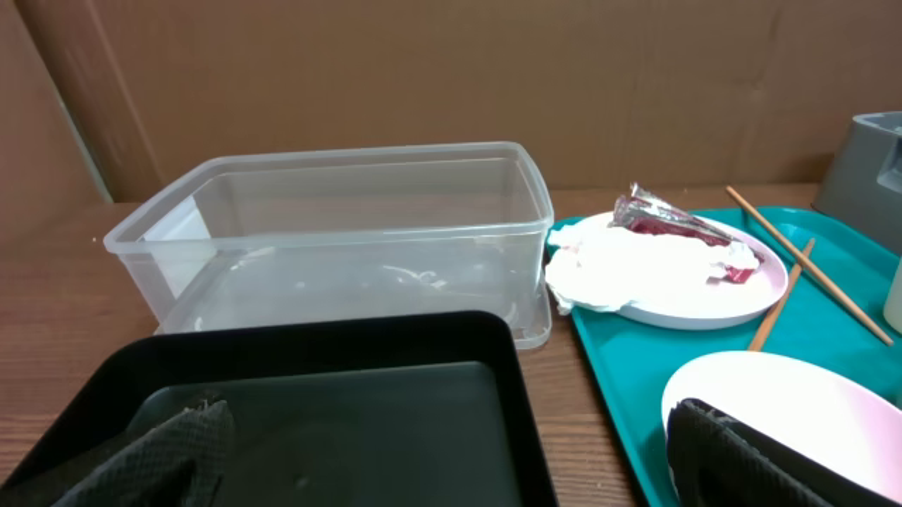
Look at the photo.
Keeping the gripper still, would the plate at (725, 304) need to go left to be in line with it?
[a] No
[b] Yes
[b] Yes
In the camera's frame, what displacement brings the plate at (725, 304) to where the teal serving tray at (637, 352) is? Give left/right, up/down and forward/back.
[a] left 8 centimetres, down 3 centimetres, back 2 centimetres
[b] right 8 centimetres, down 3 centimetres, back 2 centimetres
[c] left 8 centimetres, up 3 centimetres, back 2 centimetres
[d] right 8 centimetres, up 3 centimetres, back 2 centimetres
[a] left 8 centimetres, down 3 centimetres, back 2 centimetres
